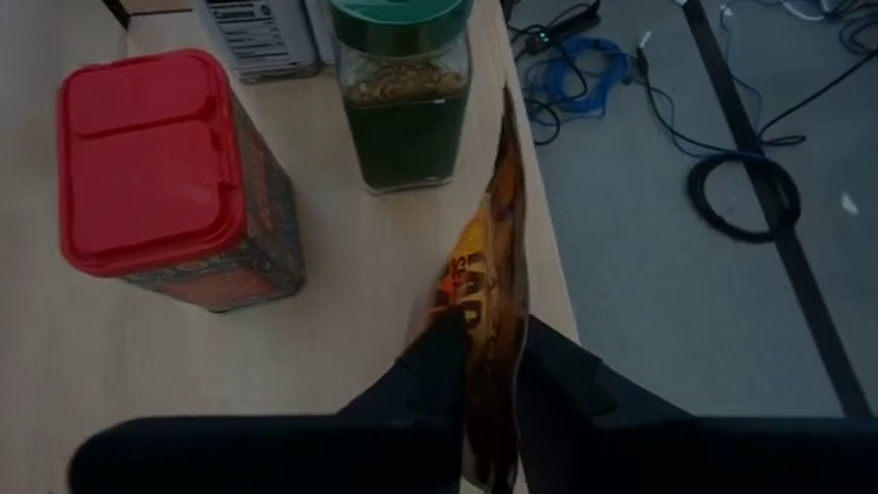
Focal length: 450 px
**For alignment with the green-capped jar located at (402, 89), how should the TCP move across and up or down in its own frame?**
left: 0.024 meters / up: 0.054 meters

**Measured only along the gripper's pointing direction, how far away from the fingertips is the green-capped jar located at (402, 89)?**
0.047 meters

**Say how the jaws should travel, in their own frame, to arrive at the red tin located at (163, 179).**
left: 0.087 meters / up: 0.032 meters / forward: 0.023 meters

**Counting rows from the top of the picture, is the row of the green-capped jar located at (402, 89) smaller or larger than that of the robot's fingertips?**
smaller

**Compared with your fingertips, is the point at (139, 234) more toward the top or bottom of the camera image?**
top

